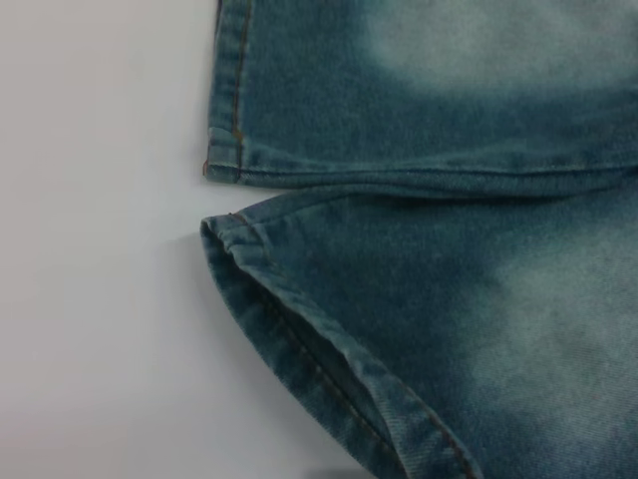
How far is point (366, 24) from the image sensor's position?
281 millimetres

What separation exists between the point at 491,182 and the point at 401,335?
6.9 cm

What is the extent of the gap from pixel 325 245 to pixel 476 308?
0.058 meters

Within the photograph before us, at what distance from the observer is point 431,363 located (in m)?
0.201

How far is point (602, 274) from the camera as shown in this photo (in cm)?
21.6

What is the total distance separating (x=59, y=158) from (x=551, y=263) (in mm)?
200

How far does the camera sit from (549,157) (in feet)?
0.754

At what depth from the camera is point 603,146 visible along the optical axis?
0.759 feet

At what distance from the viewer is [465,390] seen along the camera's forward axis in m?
0.196

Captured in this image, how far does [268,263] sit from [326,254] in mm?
22

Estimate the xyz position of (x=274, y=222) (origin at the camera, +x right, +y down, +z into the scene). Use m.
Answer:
(-0.014, -0.008, 0.229)

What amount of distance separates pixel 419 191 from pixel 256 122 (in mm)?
77

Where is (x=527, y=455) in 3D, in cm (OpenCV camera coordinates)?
(6.5, 6.5, 18.6)

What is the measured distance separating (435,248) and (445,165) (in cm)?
3.4

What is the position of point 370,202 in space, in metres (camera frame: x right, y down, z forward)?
(0.022, -0.015, 0.233)

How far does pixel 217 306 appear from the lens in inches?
8.69

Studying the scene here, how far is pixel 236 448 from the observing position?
198mm

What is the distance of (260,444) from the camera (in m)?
0.198
